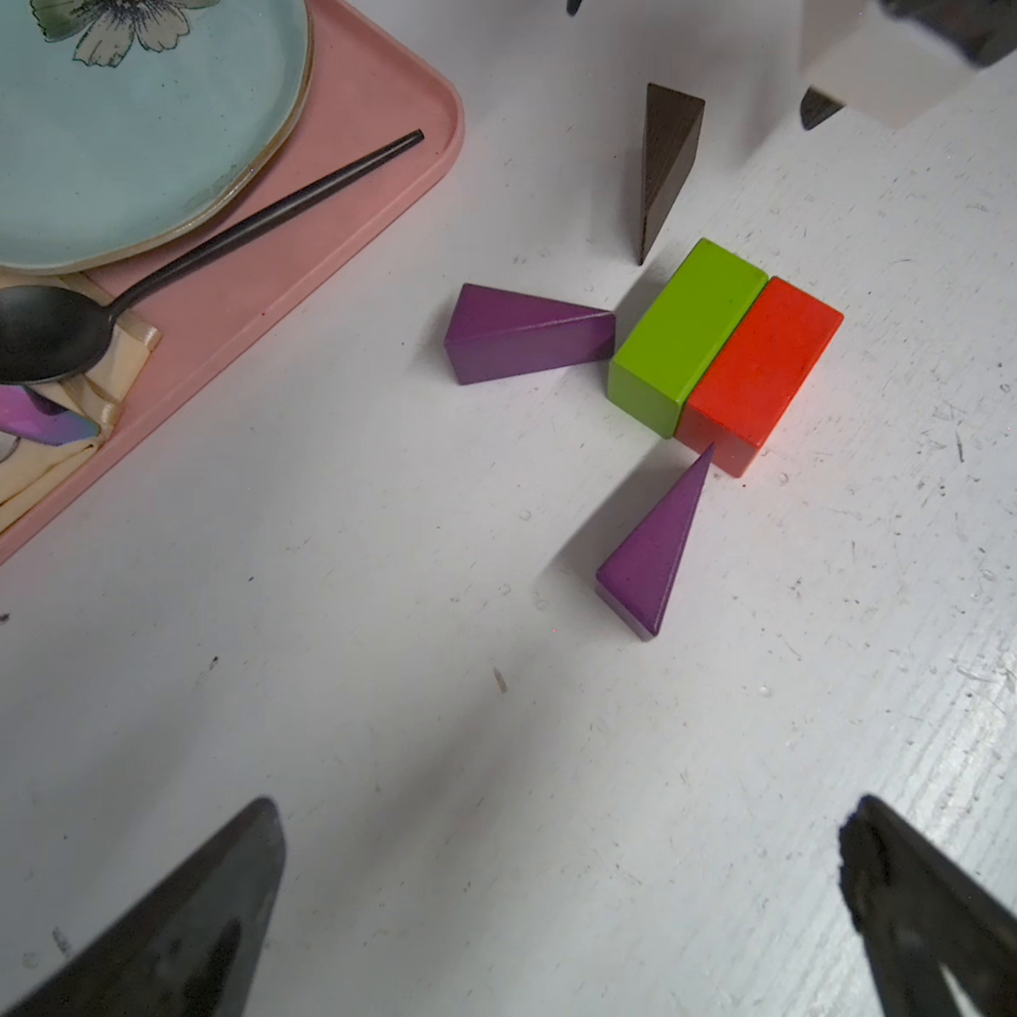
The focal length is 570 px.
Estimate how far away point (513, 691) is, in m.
0.199
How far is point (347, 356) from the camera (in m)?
0.242
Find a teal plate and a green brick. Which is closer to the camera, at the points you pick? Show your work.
Teal plate: at (69, 150), depth ≈ 26.9 cm
Green brick: at (679, 336), depth ≈ 20.3 cm
Comparison: 20.3 < 26.9
Closer: green brick
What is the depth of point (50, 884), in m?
0.188
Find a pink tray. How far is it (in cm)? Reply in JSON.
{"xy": [380, 93], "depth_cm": 28.1}
